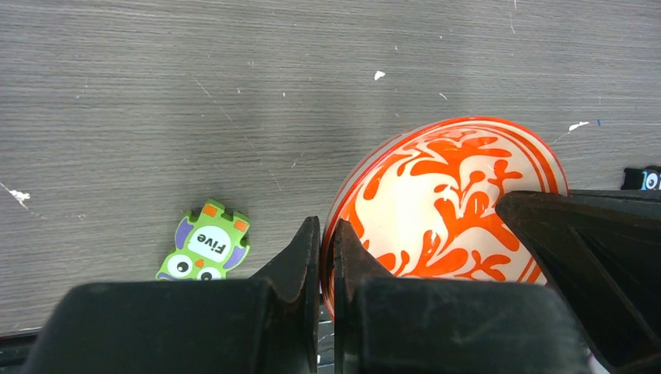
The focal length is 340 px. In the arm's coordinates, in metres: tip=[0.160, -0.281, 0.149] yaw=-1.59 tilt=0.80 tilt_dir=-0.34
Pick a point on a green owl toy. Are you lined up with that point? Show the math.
Green owl toy: at (212, 245)
Spot straight below the gripper: (275, 191)
Offset right in the image ≈ -0.050 m
Offset up in the image ≈ -0.037 m
Image right, in the arm's axes = (cos(yaw), sin(yaw)) = (cos(-1.59), sin(-1.59)) = (-0.019, -1.000)
Image up, in the arm's axes = (-sin(yaw), cos(yaw)) = (1.000, -0.019)
Move = offset right · image right + offset up · image up = -0.050 · (-0.019, -1.000) + (-0.037) · (1.000, -0.019) = (-0.036, 0.051) m
Target = tip + move = (0.160, -0.281) + (-0.036, 0.051) = (0.124, -0.230) m
Length of the move = √((-0.036)² + 0.051²) = 0.062 m
Lined up (within 0.02 m)? 0.062 ≥ 0.02, so no
